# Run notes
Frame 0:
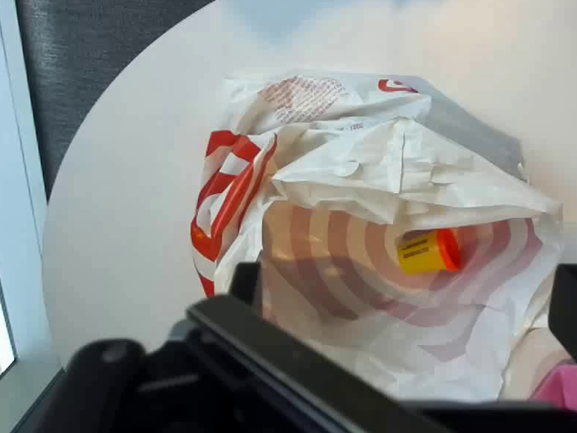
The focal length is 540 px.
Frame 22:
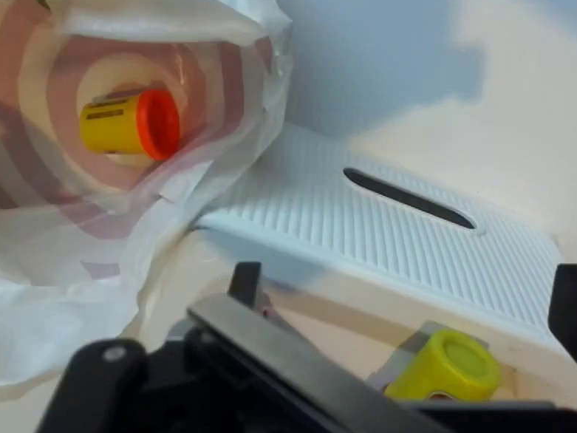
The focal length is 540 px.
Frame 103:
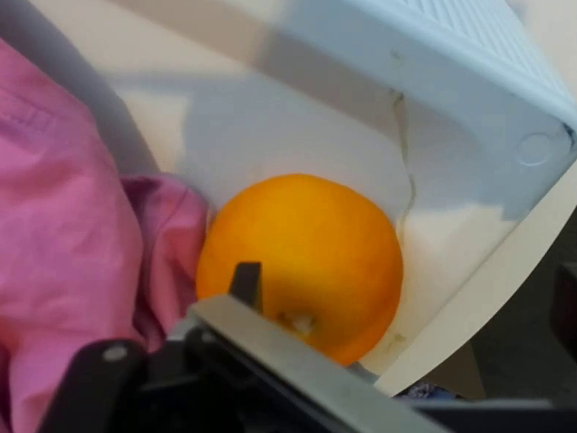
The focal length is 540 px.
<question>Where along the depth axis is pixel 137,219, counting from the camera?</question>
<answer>19.5 centimetres</answer>
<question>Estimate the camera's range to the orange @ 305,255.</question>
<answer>19.0 centimetres</answer>
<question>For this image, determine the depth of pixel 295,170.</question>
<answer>20.9 centimetres</answer>
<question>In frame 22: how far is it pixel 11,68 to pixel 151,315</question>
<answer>24.4 centimetres</answer>
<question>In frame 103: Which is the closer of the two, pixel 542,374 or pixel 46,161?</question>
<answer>pixel 46,161</answer>
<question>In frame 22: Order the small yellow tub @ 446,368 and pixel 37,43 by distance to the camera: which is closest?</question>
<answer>the small yellow tub @ 446,368</answer>
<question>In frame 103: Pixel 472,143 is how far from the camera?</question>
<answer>19.1 centimetres</answer>
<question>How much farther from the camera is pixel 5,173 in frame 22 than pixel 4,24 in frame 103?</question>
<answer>26.9 centimetres</answer>
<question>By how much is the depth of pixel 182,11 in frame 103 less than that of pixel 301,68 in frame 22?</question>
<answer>22.2 centimetres</answer>
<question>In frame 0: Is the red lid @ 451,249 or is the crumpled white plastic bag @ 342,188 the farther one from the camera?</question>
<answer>the red lid</answer>
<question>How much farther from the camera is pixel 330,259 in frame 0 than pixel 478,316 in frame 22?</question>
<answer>37.6 centimetres</answer>
